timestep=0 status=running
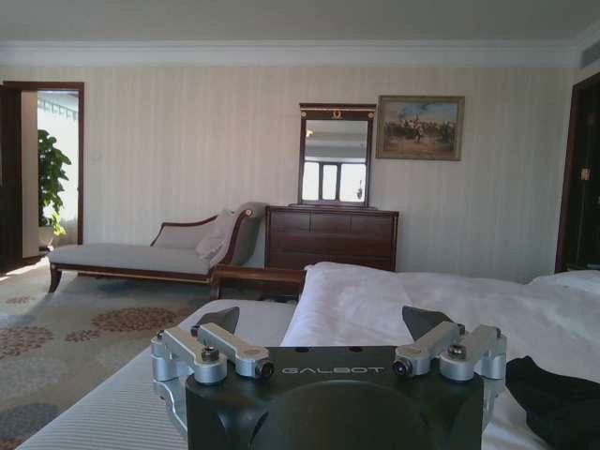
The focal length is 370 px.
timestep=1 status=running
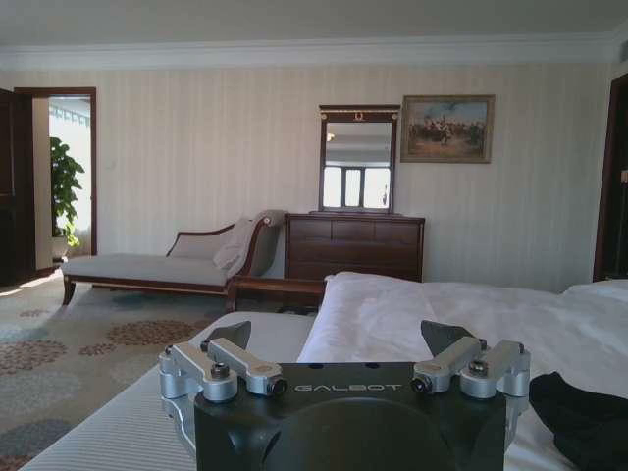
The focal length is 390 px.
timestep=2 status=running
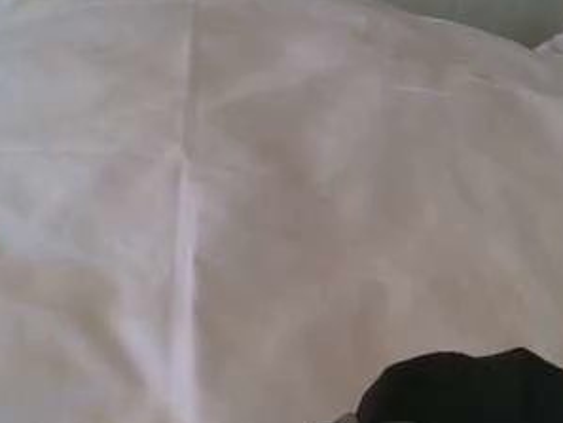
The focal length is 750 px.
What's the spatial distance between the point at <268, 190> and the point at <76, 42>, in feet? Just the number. 0.9
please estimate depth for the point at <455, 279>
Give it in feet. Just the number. 1.4
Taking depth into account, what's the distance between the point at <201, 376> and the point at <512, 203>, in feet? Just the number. 1.1
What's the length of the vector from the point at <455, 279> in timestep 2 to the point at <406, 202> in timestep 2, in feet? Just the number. 0.3
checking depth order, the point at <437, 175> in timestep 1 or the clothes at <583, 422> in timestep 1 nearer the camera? clothes at <583, 422> in timestep 1
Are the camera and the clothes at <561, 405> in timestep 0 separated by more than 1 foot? yes
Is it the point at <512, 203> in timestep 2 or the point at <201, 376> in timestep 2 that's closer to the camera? point at <201, 376> in timestep 2
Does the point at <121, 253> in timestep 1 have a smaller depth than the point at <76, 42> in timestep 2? no
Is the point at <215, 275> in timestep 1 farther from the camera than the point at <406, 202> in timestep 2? yes
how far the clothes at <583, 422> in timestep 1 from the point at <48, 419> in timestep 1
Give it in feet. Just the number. 6.3
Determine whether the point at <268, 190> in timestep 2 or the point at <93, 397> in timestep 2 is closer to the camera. point at <93, 397> in timestep 2
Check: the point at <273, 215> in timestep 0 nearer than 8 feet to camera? no
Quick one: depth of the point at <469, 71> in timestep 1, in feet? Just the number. 11.2
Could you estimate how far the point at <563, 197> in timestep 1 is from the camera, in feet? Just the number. 11.1
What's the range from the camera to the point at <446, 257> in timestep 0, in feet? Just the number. 11.7
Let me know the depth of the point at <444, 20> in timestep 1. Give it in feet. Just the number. 10.2
